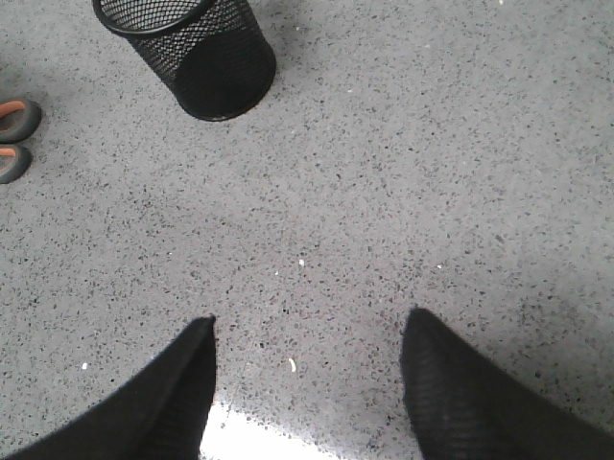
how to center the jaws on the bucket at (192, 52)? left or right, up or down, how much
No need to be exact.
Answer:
Move 7 cm to the left and 7 cm up.
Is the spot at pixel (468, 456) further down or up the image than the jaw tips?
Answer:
In the image, the spot at pixel (468, 456) appears further down.
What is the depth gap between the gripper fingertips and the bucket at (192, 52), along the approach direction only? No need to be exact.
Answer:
The bucket at (192, 52) is 21 cm ahead.
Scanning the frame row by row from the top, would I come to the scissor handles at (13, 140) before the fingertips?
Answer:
Yes.
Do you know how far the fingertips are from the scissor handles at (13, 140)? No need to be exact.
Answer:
38 cm away.
